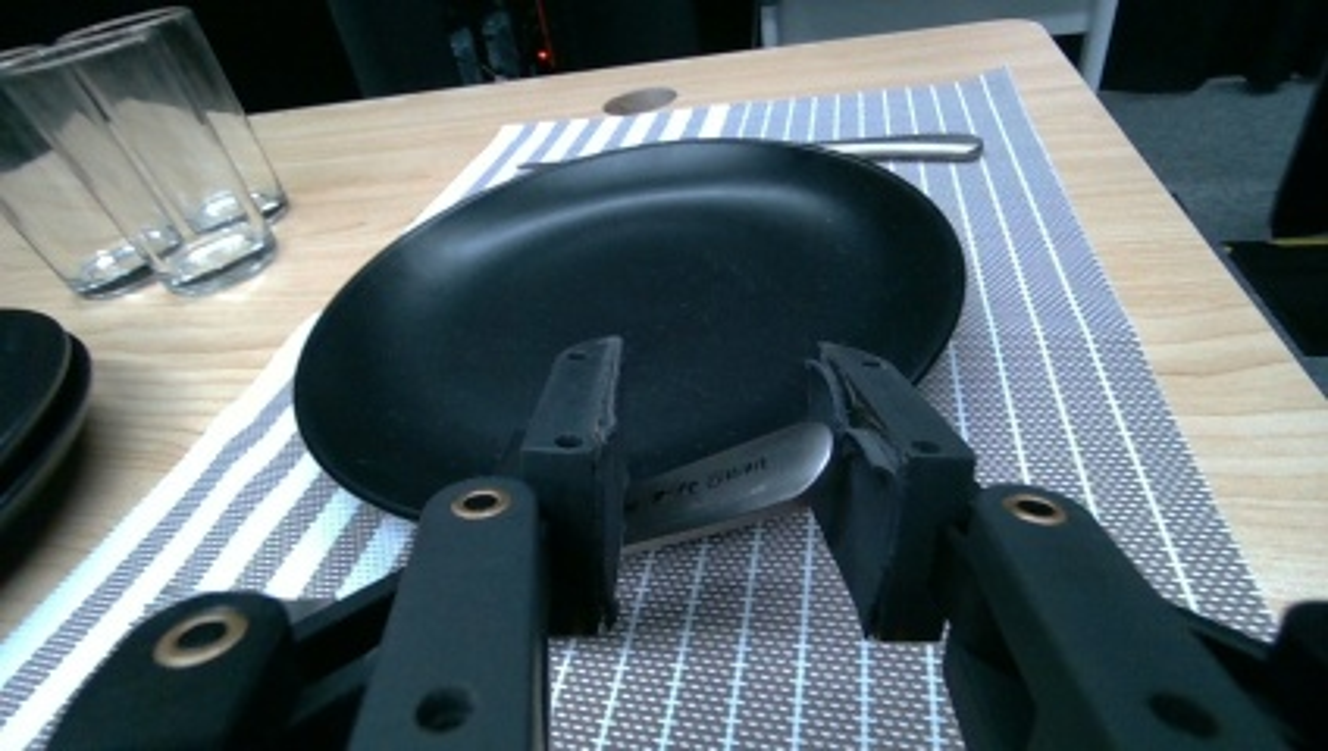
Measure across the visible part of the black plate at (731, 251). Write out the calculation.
Actual size ~ 20.4 cm
Edge pixels: (294, 391), (956, 238)
Apparent size = sqrt((956 - 294)**2 + (391 - 238)**2) = 679 px
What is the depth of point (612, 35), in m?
1.808
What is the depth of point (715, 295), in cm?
24.1
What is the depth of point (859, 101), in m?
0.380
